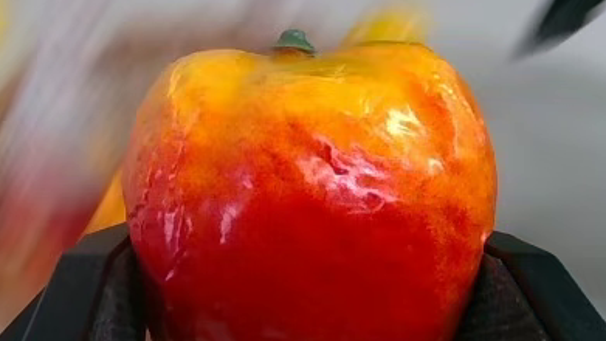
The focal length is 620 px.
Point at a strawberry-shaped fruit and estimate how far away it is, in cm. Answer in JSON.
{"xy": [312, 264], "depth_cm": 7.2}
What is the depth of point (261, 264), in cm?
7.2
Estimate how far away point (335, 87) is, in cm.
7.6
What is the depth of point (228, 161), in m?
0.074
